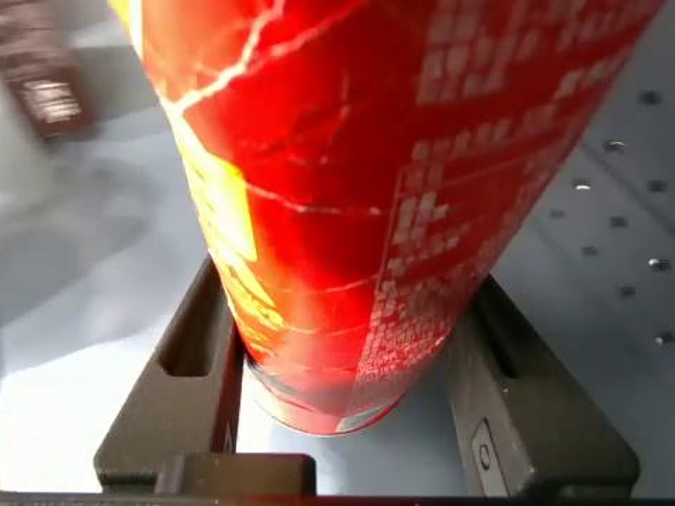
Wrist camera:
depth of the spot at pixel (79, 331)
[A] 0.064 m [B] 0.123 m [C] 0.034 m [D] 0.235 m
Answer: [D]
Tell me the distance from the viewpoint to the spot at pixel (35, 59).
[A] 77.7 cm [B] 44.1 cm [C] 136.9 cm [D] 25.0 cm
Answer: [D]
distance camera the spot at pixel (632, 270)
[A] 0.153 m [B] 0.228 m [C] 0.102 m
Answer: [B]
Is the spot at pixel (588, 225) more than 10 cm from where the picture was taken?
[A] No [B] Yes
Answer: [B]
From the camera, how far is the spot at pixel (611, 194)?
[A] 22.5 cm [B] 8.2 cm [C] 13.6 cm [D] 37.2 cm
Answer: [A]
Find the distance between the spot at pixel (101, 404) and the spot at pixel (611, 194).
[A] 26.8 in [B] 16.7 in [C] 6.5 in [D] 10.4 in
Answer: [D]
